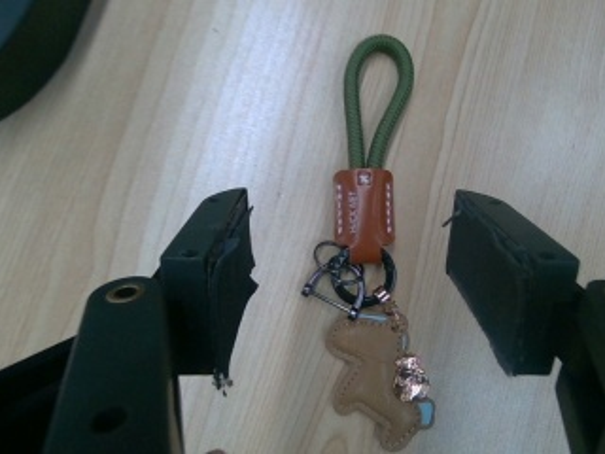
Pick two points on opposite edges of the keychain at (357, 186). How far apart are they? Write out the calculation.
Physical size ≈ 15.9 cm
Edges: (349, 59), (372, 417)
Size in pixels = √((372 − 349)² + (417 − 59)²) = 359 px
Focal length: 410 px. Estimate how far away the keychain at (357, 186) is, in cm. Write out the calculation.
Distance from the camera = focal length × physical size ÷ size in pixels = 410 × 15.9 ÷ 359 = 18.2 cm
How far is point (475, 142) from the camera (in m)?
0.191
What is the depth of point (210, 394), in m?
0.176
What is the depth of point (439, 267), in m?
0.184
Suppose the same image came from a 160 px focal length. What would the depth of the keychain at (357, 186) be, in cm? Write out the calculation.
Distance from the camera = focal length × physical size ÷ size in pixels = 160 × 15.9 ÷ 359 = 7.1 cm
